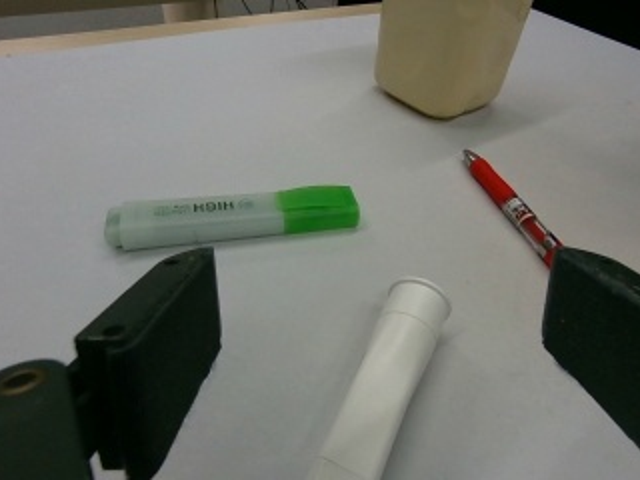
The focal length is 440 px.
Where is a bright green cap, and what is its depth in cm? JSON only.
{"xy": [321, 207], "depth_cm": 22.2}
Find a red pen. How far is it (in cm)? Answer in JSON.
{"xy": [517, 211], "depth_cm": 24.2}
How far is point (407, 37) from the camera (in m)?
0.30
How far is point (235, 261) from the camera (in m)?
0.21
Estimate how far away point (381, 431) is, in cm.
13.5
